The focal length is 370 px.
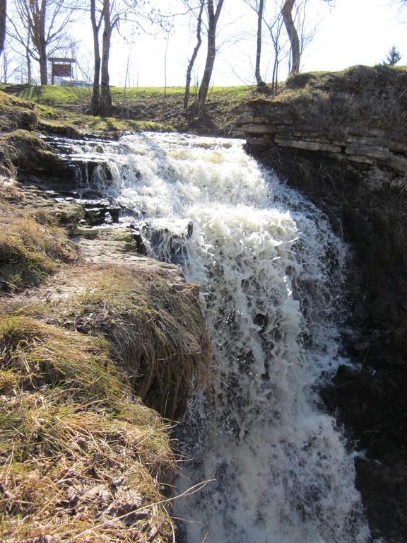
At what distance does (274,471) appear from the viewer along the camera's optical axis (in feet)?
15.2

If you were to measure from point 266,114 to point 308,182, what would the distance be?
2.15 meters

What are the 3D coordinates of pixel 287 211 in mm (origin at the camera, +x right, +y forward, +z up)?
(1545, 6750, 1093)

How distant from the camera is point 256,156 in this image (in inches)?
361

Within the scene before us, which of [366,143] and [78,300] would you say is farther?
[366,143]

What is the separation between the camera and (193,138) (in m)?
11.2

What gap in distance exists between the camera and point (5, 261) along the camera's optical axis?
3.31 meters

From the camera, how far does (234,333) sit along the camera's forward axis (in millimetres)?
5055

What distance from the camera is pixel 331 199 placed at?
26.6 ft

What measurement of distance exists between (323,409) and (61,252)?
4207 millimetres

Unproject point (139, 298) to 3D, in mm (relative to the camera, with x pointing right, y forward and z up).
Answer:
(-526, 3035, -224)

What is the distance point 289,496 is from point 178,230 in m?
3.74

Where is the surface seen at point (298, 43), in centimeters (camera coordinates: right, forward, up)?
(386, 1500, 927)

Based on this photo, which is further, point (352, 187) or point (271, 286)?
point (352, 187)

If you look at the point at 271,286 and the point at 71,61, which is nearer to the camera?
the point at 271,286

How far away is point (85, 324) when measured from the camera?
8.63 ft

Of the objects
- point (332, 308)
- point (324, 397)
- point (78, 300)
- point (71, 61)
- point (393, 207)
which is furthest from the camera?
point (71, 61)

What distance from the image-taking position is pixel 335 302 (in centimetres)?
654

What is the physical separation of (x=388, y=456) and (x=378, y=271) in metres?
3.37

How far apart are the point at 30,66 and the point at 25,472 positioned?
1282 inches

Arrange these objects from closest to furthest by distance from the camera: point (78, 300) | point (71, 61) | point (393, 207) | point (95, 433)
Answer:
point (95, 433), point (78, 300), point (393, 207), point (71, 61)

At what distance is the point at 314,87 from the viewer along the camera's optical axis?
32.2 feet

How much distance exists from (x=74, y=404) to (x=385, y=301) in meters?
6.14
